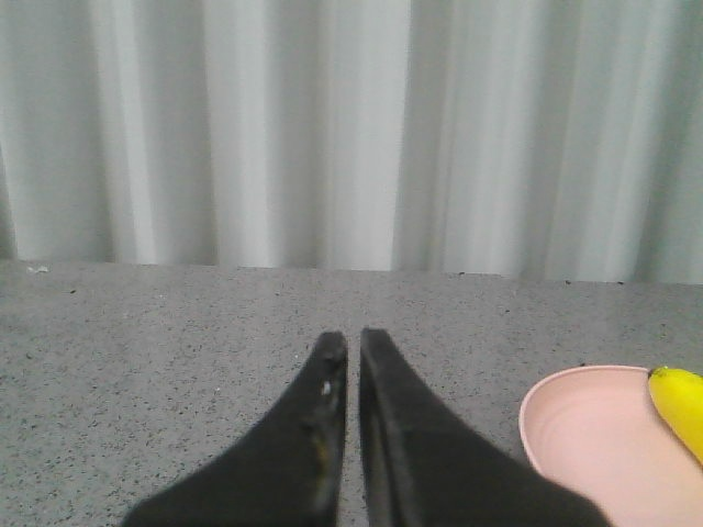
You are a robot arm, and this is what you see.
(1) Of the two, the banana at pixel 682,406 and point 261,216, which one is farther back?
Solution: point 261,216
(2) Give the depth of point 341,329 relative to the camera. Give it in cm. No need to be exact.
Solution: 54
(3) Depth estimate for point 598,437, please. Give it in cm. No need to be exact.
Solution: 39
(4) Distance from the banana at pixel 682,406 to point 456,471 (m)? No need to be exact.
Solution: 0.39
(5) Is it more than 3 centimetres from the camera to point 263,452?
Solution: Yes
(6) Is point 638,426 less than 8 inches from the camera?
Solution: No
